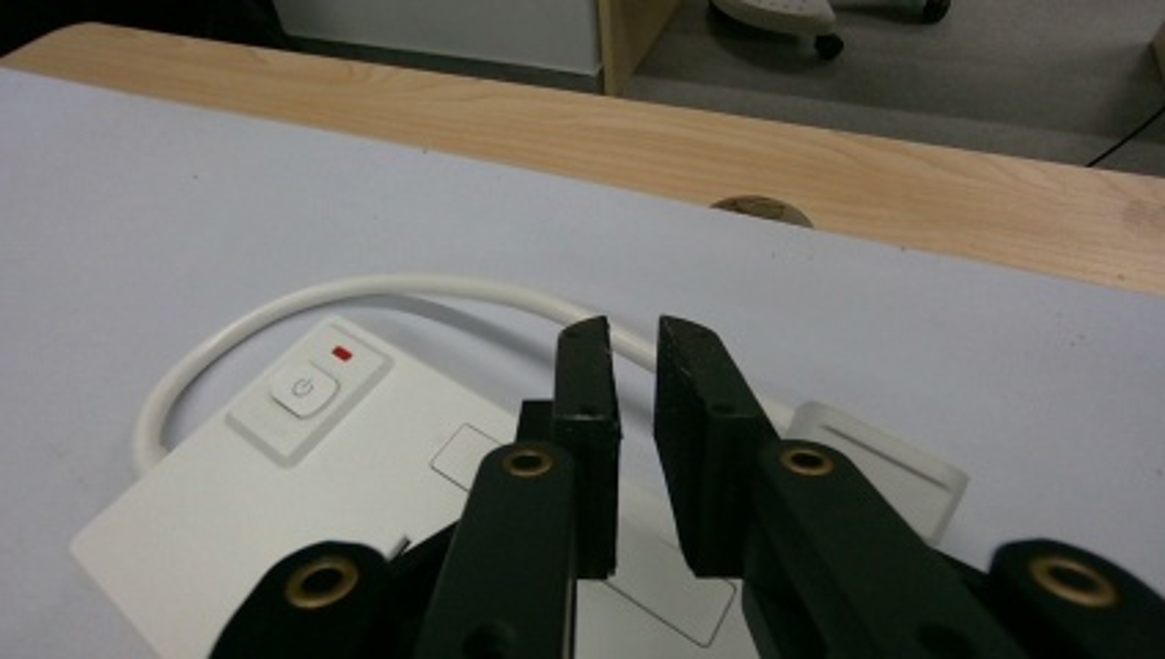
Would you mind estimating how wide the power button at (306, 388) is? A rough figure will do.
1 centimetre
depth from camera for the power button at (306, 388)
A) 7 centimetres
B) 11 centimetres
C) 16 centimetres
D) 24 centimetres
C
